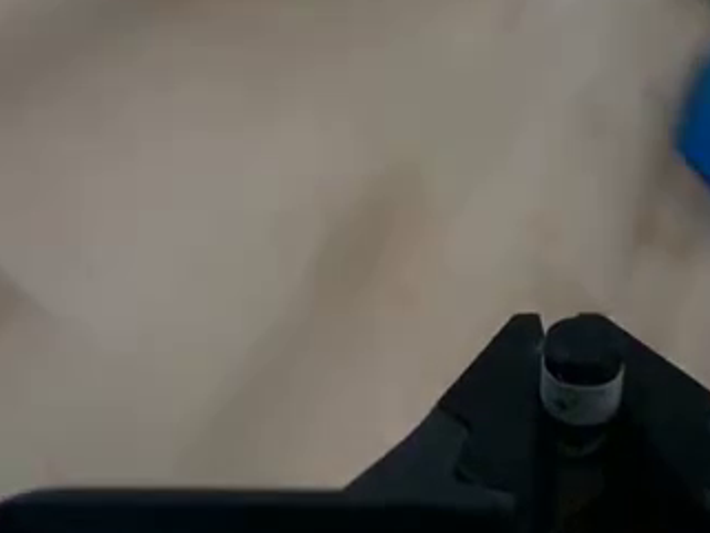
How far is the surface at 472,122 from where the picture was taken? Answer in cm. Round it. About 35 centimeters
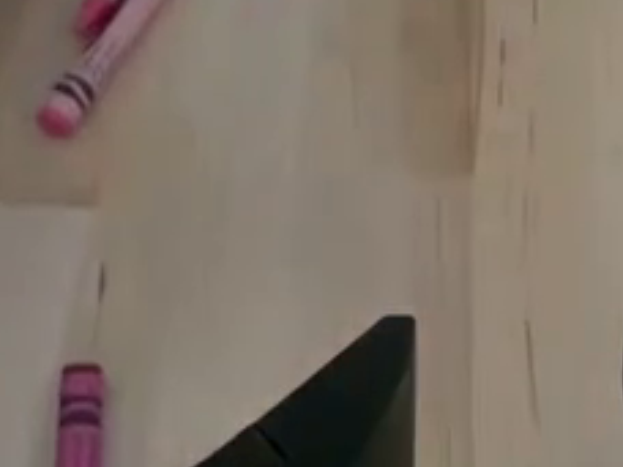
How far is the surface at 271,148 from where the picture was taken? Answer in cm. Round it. About 23 centimeters
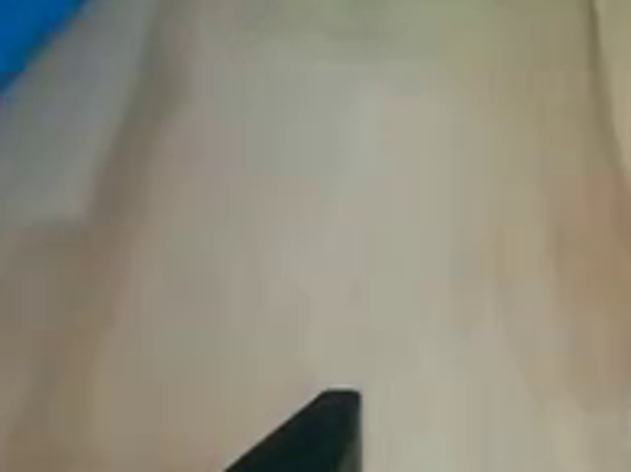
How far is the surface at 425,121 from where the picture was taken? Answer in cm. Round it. About 29 centimeters
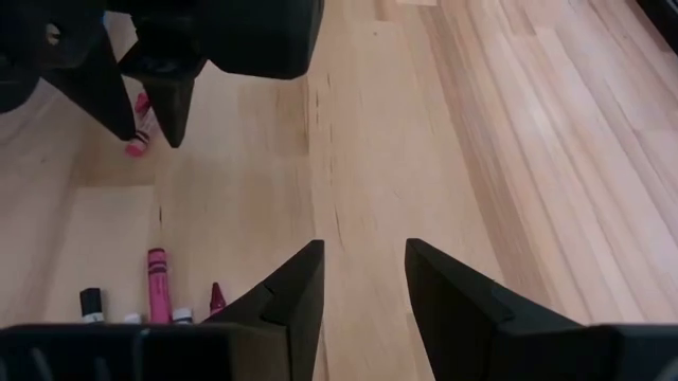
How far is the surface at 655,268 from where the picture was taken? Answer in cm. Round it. About 23 centimeters
